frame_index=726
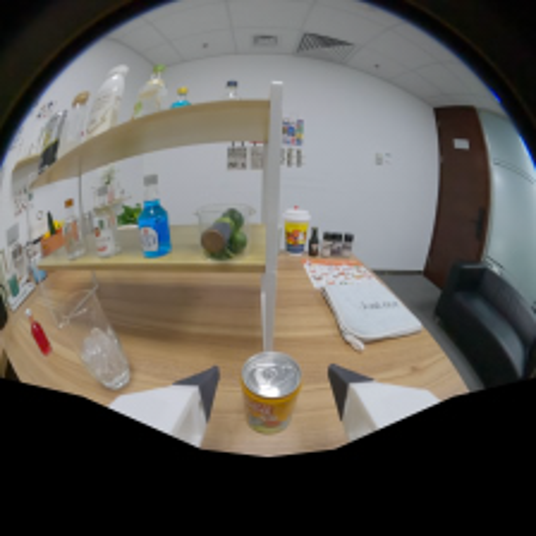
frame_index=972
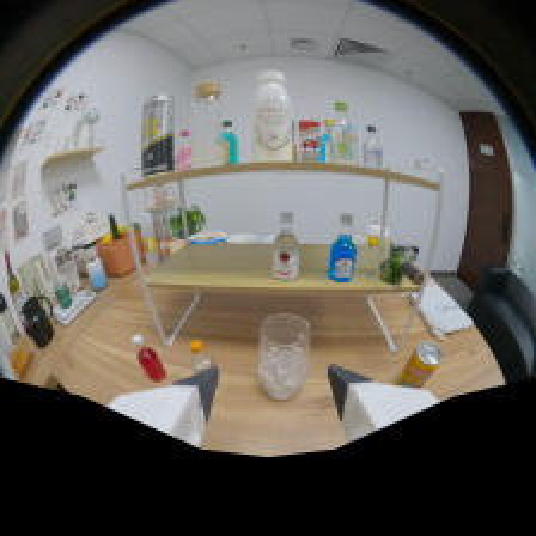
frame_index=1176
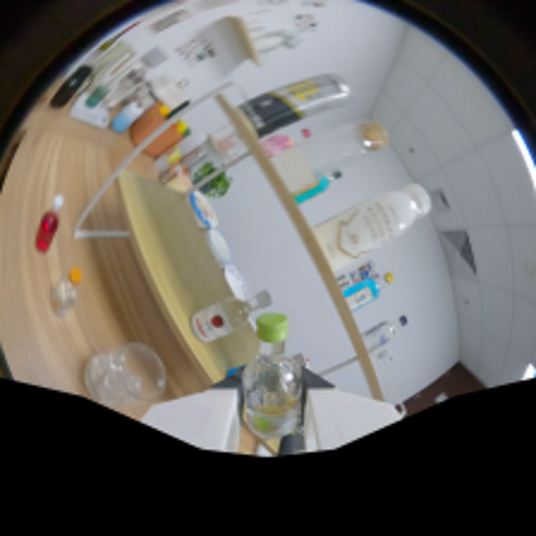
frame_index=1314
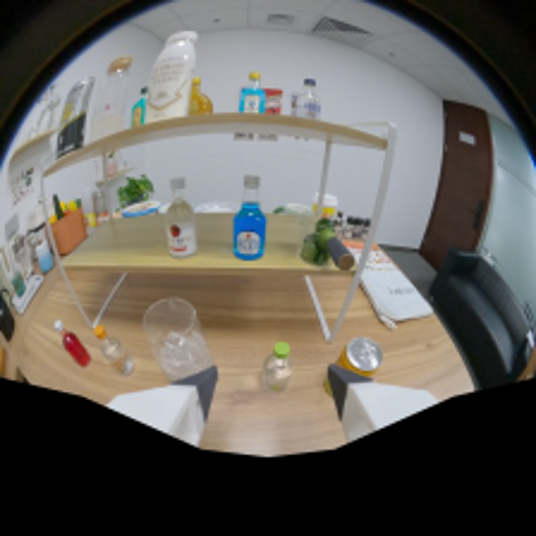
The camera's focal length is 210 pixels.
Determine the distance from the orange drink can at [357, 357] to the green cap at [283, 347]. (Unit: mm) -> ~91 mm
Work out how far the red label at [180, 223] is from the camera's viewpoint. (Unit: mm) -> ~223 mm
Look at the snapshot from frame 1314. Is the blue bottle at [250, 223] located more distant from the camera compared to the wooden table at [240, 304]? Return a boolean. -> false
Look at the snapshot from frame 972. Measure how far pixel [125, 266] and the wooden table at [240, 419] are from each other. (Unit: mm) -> ~719 mm
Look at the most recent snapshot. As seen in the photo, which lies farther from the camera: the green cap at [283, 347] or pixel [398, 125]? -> pixel [398, 125]
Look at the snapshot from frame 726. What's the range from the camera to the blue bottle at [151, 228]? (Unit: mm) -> ~209 mm
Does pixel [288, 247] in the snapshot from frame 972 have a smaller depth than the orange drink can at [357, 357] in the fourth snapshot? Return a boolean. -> false
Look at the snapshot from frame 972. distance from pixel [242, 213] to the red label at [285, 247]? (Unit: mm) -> ~1878 mm
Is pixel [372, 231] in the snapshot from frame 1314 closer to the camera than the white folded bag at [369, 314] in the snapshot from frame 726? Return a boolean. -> true
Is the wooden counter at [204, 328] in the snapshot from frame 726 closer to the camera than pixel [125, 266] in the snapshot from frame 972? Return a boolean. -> true
